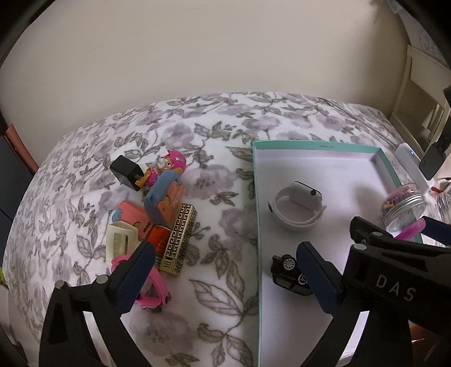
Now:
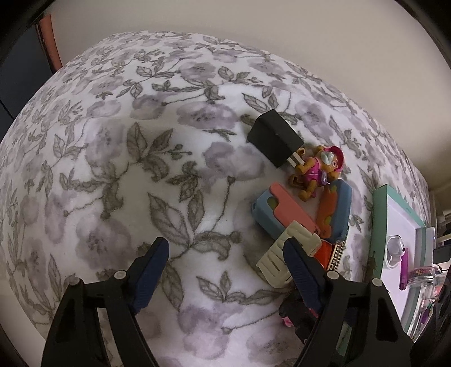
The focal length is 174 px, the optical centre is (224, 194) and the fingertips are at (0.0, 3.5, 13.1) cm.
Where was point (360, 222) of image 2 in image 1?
[231, 196]
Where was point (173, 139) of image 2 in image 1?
[84, 201]
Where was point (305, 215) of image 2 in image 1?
[140, 213]
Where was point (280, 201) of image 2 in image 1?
[123, 211]
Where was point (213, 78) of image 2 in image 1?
[110, 150]
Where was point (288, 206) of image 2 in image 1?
[126, 212]
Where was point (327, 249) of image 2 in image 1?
[159, 231]
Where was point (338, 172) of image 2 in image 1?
[176, 167]
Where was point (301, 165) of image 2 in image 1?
[137, 181]
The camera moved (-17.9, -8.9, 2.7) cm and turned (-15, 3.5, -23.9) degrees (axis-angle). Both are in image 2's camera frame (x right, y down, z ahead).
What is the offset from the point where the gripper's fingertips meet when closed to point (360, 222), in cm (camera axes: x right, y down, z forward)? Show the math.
In image 1: (231, 196)
Lens distortion: too large to triangulate
Estimated depth ≈ 18.0 cm
Right of the camera ≈ 18.3 cm
Down from the camera ≈ 3.8 cm
From the fingertips = (right, down, depth) - fingertips = (18.3, 3.8, 18.0) - (0.0, 3.5, 13.1) = (18.3, 0.3, 4.9) cm
Between the fingers? no
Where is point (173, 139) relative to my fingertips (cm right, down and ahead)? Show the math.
In image 1: (84, 201)
Lens distortion: too large to triangulate
Estimated depth ≈ 17.8 cm
Right of the camera ≈ -5.7 cm
Down from the camera ≈ -6.0 cm
From the fingertips = (right, down, depth) - fingertips = (-5.7, -6.0, 17.8) - (0.0, 3.5, 13.1) = (-5.7, -9.5, 4.7) cm
Between the fingers? no
